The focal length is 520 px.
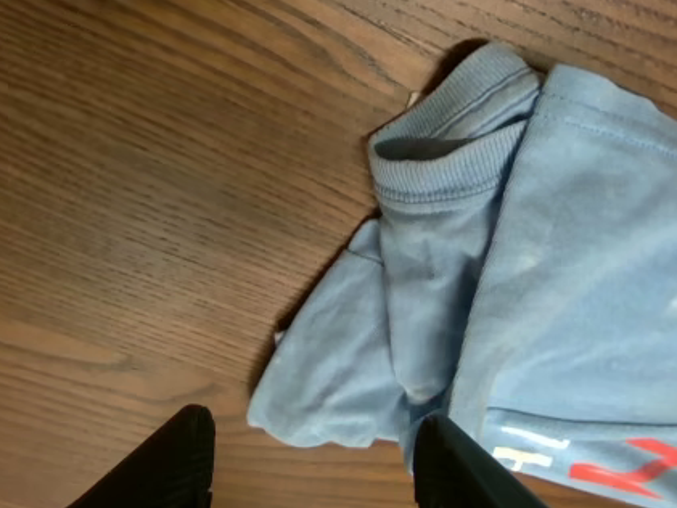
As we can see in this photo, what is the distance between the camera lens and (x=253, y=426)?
0.817ft

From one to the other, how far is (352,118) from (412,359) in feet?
0.321

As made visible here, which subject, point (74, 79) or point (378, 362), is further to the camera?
point (378, 362)

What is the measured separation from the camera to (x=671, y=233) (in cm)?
19.4

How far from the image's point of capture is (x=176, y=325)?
21.8cm

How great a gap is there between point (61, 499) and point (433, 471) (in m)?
0.259

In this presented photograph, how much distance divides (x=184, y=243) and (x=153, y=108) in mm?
52

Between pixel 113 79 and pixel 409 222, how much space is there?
0.112 meters

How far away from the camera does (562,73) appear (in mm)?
168

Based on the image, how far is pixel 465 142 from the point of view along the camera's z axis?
0.566 feet

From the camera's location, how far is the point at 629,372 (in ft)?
0.735

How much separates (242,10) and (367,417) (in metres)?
0.166

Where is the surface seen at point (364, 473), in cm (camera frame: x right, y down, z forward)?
(1.3, 11.3, 27.0)

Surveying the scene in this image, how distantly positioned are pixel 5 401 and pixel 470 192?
0.222m

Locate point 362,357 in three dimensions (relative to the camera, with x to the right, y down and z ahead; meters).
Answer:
(0.010, 0.042, 0.214)

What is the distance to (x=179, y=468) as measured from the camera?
0.243 feet

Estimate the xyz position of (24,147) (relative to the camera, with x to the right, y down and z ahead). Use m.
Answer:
(-0.109, -0.037, 0.176)

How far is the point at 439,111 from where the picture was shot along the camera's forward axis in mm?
176

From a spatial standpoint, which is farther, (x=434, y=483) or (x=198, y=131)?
(x=198, y=131)

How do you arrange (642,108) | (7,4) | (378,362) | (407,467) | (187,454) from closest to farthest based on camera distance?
(187,454) → (7,4) → (642,108) → (378,362) → (407,467)

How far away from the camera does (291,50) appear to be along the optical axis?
0.168 metres

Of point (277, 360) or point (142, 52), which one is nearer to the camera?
point (142, 52)

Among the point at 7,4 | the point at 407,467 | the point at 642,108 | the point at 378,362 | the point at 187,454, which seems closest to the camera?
the point at 187,454
